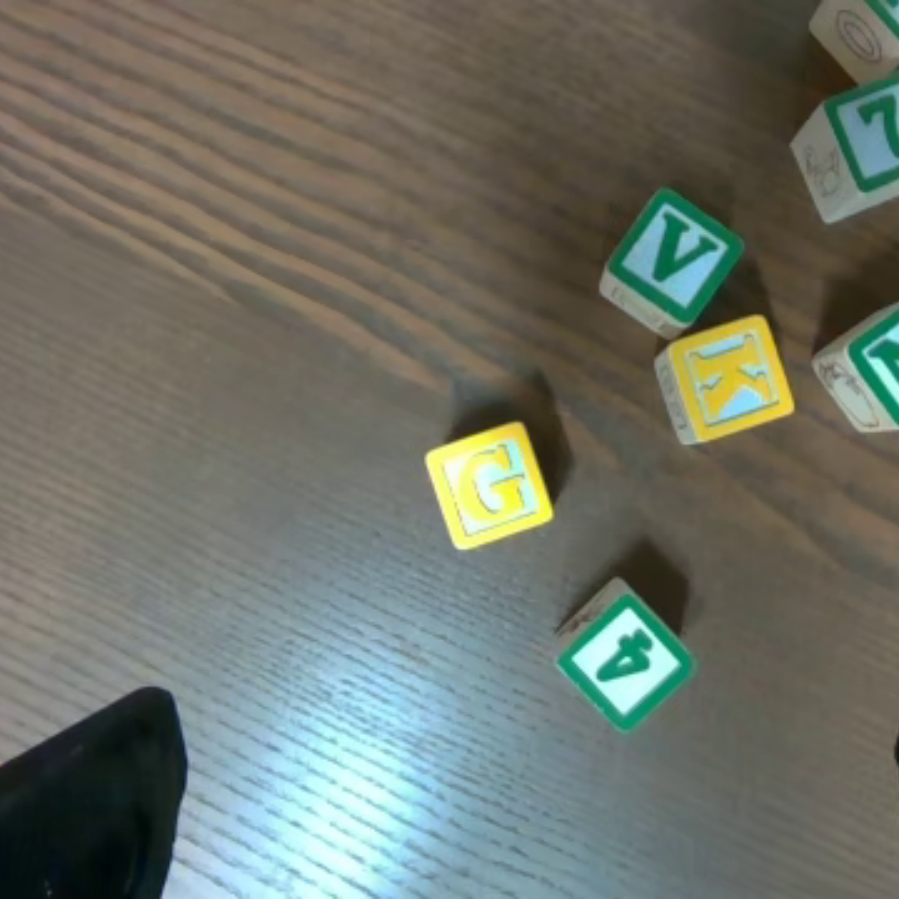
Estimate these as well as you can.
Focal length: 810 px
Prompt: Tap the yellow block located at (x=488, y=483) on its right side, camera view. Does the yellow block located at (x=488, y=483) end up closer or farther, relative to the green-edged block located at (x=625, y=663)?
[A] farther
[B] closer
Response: [A]

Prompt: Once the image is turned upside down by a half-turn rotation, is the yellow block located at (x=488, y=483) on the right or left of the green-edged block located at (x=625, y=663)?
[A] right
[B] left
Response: [A]

